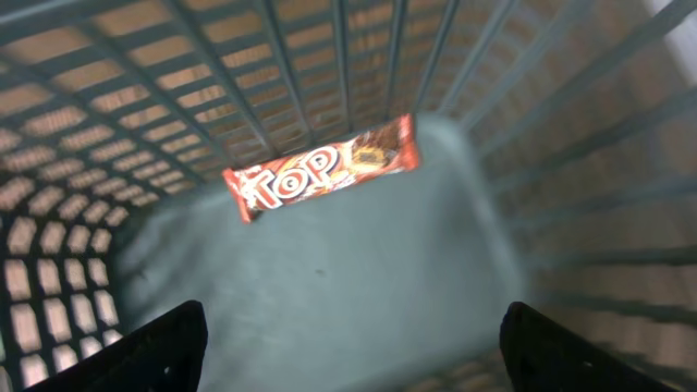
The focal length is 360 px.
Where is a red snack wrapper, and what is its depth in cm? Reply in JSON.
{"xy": [298, 178], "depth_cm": 32.3}
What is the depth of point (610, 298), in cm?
23.4
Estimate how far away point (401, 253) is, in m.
0.330
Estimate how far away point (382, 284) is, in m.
0.325
